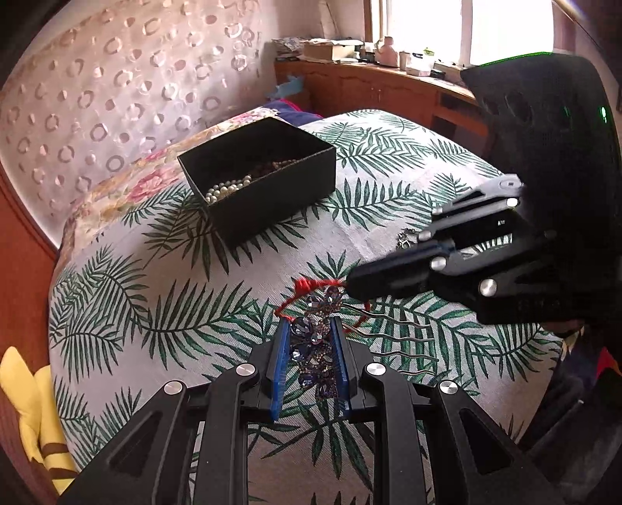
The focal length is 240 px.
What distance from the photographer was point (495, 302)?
0.067 m

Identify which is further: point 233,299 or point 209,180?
point 209,180

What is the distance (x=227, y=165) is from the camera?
0.849 feet

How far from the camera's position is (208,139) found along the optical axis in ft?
3.366

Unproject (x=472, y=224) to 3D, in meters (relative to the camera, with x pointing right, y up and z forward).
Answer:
(0.092, 0.023, 0.113)

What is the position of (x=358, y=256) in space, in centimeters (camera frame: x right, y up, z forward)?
(4.0, 0.6, 19.6)

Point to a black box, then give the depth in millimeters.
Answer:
(272, 194), 193 millimeters

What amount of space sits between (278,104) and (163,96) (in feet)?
3.199

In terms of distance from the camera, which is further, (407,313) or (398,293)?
(407,313)

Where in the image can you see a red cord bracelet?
(304, 287)

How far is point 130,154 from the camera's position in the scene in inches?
52.43

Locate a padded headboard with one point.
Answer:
(116, 77)

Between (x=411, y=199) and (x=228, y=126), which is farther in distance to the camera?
(x=228, y=126)

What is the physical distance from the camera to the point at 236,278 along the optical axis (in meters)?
0.191

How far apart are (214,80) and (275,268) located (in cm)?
203.9

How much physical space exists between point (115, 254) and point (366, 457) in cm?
32.2

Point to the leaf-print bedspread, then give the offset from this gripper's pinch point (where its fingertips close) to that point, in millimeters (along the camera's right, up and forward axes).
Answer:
(195, 311), offset (-92, -3, 44)

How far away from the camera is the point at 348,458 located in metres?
0.110

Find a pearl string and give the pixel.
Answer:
(229, 189)

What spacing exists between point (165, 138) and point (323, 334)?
2.077m

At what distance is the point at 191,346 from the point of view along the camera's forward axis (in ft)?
0.517

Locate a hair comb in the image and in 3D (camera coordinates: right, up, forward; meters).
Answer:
(315,351), at (0.003, -0.045, 0.117)

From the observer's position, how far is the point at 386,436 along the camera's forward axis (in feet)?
0.162
